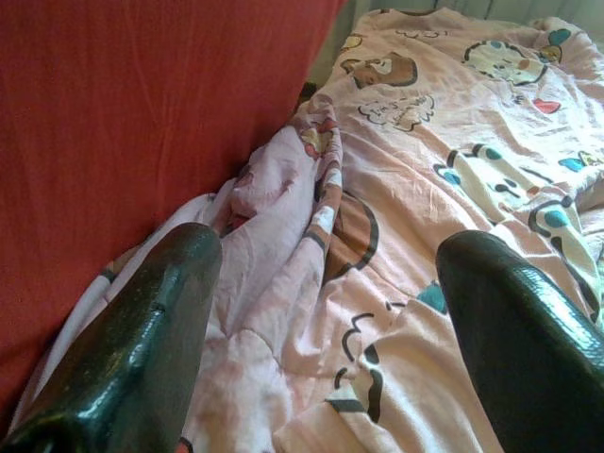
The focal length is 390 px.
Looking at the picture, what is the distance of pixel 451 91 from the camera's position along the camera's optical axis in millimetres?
759

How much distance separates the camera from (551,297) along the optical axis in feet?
0.213

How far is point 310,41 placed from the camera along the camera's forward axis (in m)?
0.478

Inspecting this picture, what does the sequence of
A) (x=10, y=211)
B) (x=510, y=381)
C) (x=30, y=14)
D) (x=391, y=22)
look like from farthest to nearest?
(x=391, y=22)
(x=10, y=211)
(x=30, y=14)
(x=510, y=381)

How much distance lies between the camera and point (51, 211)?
0.218 metres

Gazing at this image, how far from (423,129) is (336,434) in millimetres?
519

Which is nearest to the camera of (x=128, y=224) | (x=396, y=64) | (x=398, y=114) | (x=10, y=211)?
(x=10, y=211)

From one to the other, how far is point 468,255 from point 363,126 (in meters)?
0.578

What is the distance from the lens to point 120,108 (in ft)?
0.728

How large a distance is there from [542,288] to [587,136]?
2.594 ft

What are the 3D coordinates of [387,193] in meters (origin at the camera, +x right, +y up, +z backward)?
(0.112, 0.046, -0.494)

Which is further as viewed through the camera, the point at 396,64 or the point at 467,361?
the point at 396,64

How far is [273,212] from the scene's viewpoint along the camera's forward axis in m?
0.388

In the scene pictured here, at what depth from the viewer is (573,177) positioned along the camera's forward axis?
0.486 metres

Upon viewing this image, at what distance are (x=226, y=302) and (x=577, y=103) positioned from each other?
33.15 inches

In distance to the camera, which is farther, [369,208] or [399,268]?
[369,208]

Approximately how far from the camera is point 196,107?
0.314m

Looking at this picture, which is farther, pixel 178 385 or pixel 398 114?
pixel 398 114

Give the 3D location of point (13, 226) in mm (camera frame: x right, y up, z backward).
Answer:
(-152, 1, -197)

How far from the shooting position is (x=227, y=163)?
0.469 metres

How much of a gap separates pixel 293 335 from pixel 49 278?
0.196m

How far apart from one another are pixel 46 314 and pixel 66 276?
0.097ft

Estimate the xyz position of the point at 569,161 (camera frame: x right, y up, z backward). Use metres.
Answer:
(0.440, 0.111, -0.610)
